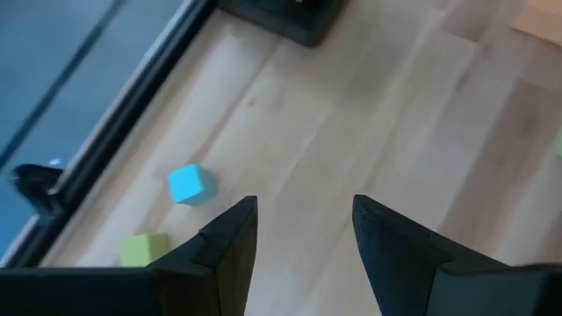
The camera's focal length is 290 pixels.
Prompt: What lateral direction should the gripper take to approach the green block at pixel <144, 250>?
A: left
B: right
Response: A

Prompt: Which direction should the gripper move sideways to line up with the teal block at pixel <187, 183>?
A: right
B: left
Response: B

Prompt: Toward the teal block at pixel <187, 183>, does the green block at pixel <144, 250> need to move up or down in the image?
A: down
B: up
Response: B

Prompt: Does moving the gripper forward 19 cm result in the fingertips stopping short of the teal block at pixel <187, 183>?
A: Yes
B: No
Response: B

